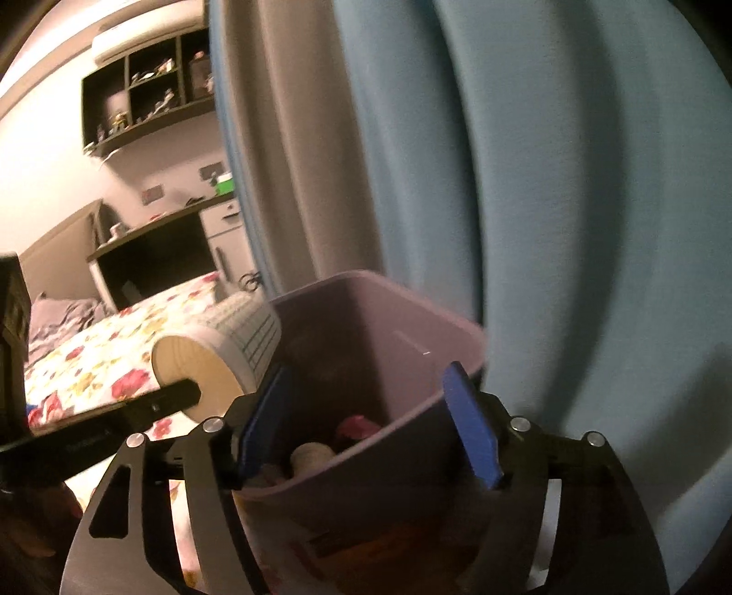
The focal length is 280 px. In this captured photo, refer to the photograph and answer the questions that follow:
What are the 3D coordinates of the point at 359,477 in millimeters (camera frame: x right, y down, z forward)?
(-3, 118, 161)

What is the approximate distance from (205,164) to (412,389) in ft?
6.480

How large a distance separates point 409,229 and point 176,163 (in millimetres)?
1979

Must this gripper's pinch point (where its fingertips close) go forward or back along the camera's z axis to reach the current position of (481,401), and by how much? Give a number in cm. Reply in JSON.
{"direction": "back", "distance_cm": 4.3}

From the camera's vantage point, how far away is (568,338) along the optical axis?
0.424 feet

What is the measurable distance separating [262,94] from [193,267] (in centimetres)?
133.1

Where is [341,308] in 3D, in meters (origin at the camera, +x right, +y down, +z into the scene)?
(-0.031, 0.011, 0.386)

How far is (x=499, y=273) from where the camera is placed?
15.7 cm

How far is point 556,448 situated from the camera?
0.201 ft

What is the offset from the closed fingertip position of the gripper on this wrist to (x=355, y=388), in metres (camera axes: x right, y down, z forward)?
(-0.015, 0.105, 0.305)

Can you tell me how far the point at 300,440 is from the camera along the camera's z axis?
1.309 feet

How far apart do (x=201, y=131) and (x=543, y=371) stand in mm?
2159

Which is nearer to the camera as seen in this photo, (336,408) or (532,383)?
(532,383)

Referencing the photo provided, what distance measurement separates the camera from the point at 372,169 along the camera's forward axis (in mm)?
288

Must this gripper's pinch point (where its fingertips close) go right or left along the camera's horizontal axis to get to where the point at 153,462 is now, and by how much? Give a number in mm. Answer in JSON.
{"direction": "left", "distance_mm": 62}

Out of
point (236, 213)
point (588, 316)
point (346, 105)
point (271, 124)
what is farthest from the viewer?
point (236, 213)

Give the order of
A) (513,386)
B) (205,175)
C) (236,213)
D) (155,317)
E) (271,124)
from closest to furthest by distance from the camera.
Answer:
(513,386) < (271,124) < (155,317) < (236,213) < (205,175)

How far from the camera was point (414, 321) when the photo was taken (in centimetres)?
30.8

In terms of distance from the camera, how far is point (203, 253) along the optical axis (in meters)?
1.350

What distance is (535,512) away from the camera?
1.61 inches

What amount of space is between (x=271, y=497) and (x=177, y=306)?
19.59 inches

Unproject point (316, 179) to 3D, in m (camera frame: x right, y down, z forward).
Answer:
(-0.061, -0.154, 0.337)

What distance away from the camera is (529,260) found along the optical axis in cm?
13.2

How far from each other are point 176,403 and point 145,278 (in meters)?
1.762

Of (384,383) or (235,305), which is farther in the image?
(384,383)

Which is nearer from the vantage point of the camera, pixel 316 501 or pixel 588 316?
pixel 588 316

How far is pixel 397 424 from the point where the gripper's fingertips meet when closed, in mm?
59
